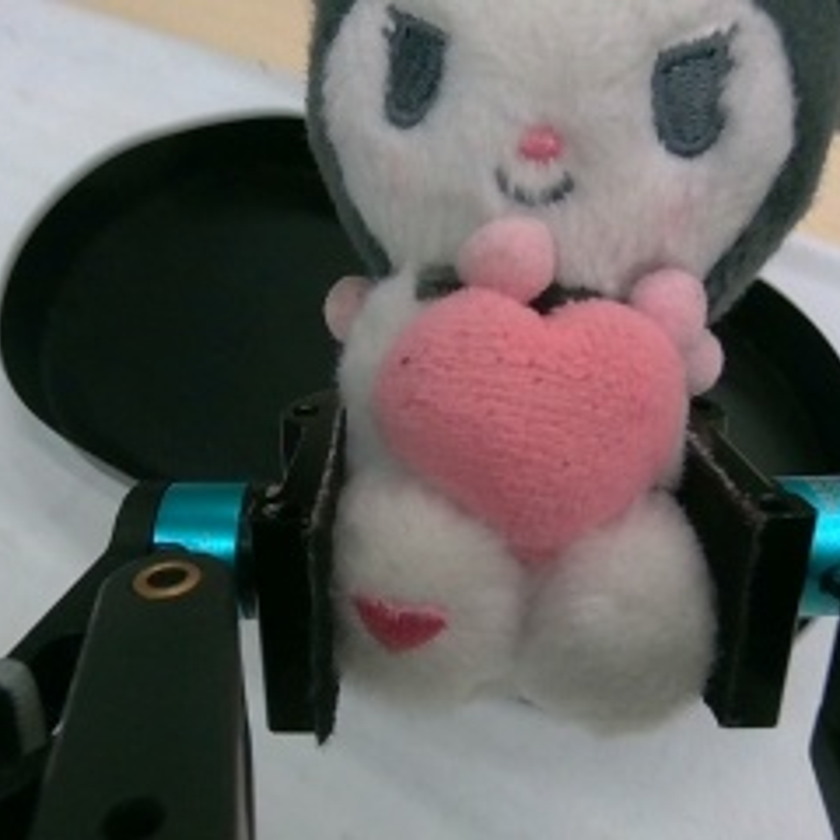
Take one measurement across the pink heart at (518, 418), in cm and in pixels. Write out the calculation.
Actual span ≈ 2.1 cm
Endpoints: (454, 498), (613, 302)
Span in pixels = √((613 − 454)² + (498 − 302)²) = 252 px
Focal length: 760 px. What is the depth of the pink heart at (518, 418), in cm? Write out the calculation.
Depth = focal length × actual span ÷ span in pixels = 760 × 2.1 ÷ 252 = 6.3 cm
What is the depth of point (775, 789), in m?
0.200
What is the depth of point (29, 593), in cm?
24.8
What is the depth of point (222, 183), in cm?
32.1
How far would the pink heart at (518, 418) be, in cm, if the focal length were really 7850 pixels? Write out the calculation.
Depth = focal length × actual span ÷ span in pixels = 7850 × 2.1 ÷ 252 = 65.4 cm
